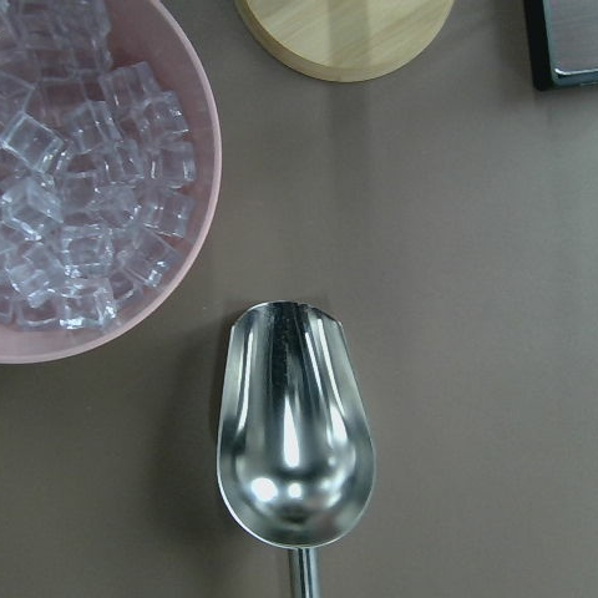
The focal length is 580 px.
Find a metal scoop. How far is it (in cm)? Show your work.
Location: (297, 457)
Endpoints: (218, 449), (373, 449)
Size in the image = 373 - 218 = 155 px
Real size ~ 10.1 cm
Depth = focal length * real size / size in the image = 580 * 10.1 / 155 = 37.8 cm
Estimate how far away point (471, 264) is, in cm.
39.6
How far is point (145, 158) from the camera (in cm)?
33.1
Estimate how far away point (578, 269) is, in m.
0.40
